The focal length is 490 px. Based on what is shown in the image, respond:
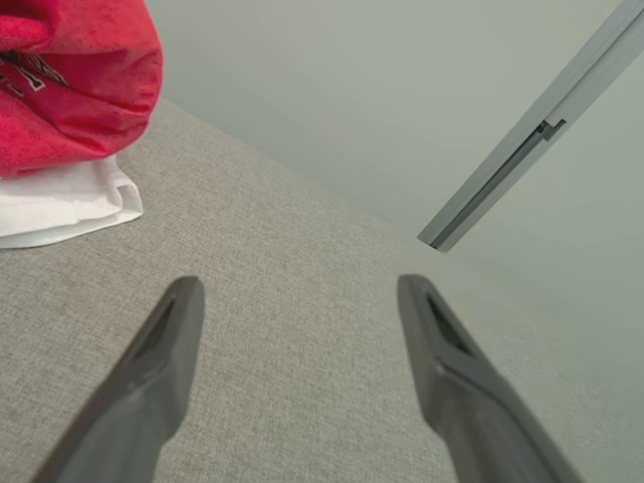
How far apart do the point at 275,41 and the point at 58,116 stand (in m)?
0.45

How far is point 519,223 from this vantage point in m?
0.75

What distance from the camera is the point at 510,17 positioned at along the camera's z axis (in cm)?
57.4

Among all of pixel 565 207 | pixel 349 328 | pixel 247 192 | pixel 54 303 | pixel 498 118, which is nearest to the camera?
pixel 54 303

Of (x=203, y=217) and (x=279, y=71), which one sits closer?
(x=203, y=217)

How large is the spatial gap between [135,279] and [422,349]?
0.577ft

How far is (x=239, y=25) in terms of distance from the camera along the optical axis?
1.941ft

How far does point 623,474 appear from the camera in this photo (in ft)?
1.10

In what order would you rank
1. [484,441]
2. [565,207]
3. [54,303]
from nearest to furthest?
[484,441] → [54,303] → [565,207]

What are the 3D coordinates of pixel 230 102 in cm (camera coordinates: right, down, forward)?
(-12.3, -18.6, 64.9)

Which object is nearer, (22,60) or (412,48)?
(22,60)

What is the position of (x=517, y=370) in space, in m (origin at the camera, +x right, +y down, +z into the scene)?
(0.138, 0.092, 0.357)

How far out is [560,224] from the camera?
741 millimetres

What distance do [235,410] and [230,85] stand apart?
0.52 m

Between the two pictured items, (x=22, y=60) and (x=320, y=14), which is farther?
(x=320, y=14)

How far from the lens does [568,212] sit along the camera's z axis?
72.8 centimetres

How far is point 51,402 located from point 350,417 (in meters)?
0.13

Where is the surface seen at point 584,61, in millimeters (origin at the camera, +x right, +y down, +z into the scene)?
(323, -221, 600)

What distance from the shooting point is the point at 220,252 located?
0.902 feet

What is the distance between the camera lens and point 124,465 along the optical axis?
0.223ft

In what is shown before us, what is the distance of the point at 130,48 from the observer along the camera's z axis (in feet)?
0.63

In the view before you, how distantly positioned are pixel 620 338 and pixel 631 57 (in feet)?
1.61

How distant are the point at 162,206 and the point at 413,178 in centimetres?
48.6
